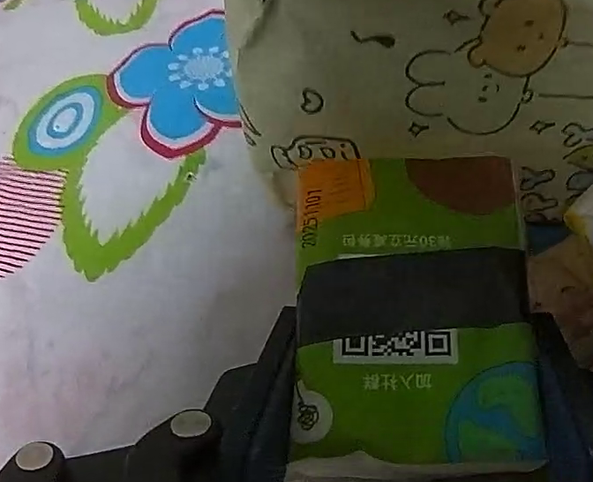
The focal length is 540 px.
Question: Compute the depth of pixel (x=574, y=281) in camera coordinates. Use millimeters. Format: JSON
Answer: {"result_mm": 138}

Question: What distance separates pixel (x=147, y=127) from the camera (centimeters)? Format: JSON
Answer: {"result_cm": 20.9}

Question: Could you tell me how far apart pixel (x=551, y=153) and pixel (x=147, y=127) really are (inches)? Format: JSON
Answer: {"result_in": 6.0}

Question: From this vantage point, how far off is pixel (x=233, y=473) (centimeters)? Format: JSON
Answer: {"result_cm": 7.6}

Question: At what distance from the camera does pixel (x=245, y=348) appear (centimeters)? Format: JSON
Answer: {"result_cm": 15.3}

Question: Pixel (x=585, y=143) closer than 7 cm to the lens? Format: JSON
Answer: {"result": false}

